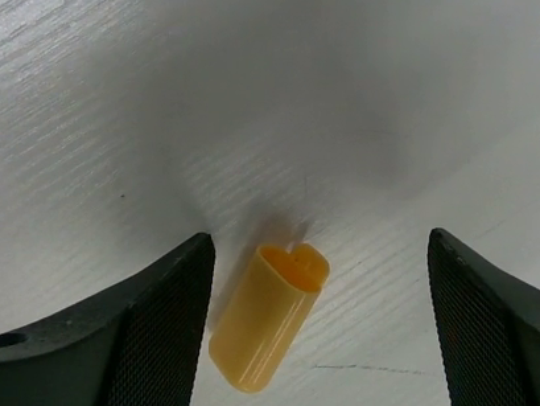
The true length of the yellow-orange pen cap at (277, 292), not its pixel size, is 5 centimeters.
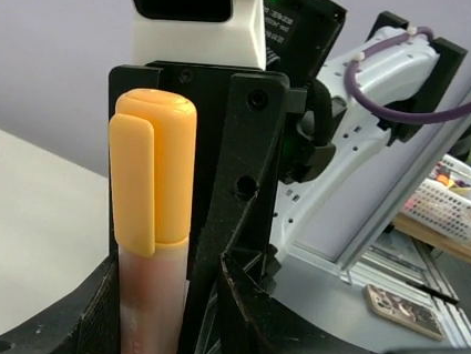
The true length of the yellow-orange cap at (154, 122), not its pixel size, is 5 centimeters.
